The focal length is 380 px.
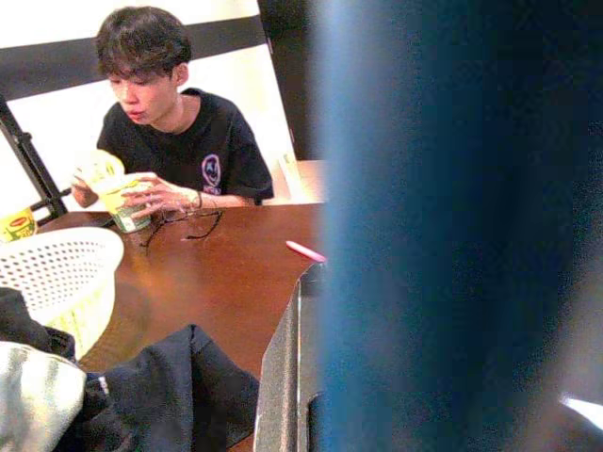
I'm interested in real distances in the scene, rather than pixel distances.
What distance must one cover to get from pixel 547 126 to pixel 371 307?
39 millimetres

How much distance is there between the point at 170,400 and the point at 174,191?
601mm

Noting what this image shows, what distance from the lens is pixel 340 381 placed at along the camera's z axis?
72 millimetres

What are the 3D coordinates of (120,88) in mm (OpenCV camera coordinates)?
(-356, -261, 748)

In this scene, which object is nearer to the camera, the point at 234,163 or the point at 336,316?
the point at 336,316

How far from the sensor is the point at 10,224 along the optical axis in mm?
743

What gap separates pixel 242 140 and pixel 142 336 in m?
0.59

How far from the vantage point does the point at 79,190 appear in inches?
33.18

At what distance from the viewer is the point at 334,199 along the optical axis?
2.23 inches

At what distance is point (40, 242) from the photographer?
578mm

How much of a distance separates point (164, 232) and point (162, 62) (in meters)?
0.33

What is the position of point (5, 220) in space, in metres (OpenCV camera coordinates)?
(-0.571, 0.001, 0.733)

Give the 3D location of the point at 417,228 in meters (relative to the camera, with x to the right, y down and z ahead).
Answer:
(0.018, 0.001, 0.059)

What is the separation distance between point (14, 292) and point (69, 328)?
7.9cm

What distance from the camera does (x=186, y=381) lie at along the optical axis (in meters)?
0.28

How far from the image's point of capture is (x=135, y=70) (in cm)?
71.7

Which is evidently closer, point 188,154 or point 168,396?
point 168,396

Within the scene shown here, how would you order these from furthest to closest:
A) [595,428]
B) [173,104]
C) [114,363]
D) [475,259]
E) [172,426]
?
[173,104] > [114,363] > [172,426] > [595,428] > [475,259]

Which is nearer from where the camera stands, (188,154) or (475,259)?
(475,259)

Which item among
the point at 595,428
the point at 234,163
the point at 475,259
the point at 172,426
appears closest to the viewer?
the point at 475,259

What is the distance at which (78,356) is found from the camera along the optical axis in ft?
1.38

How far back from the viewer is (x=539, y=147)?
54mm

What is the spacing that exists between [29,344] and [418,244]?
0.36 meters
